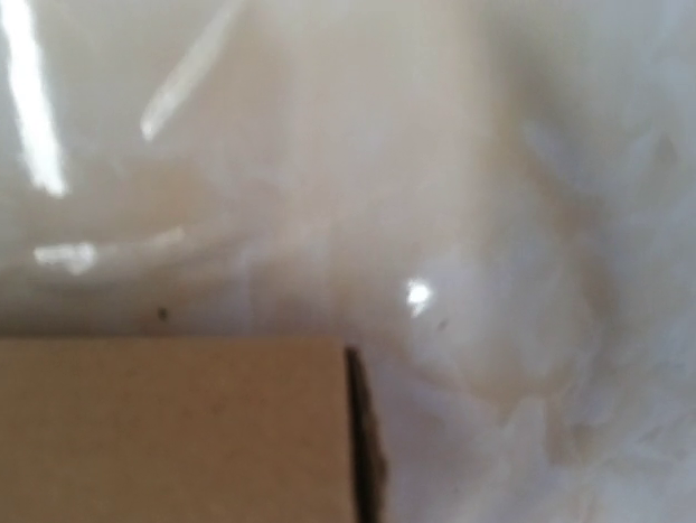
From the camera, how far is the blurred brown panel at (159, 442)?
69 mm
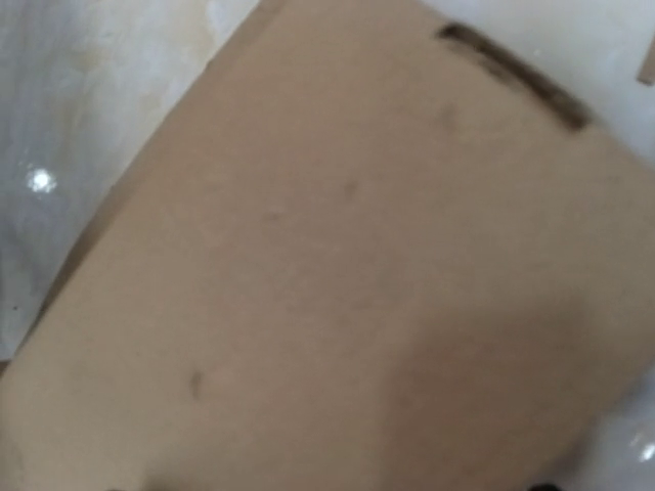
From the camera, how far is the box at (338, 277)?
81 mm
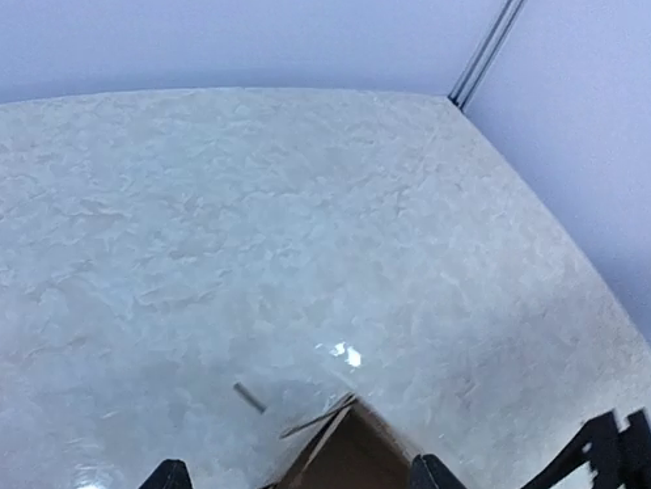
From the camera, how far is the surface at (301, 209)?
500 mm
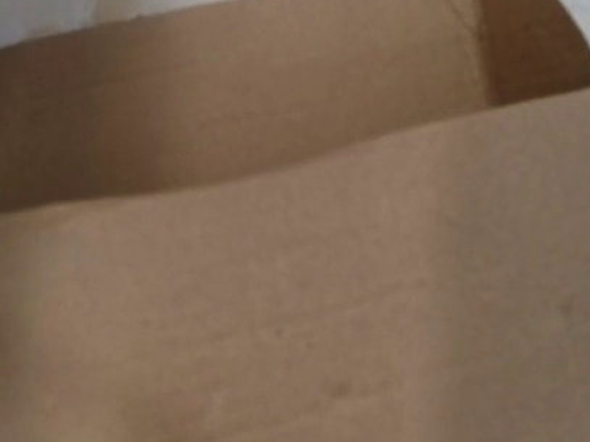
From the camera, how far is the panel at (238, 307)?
121 mm
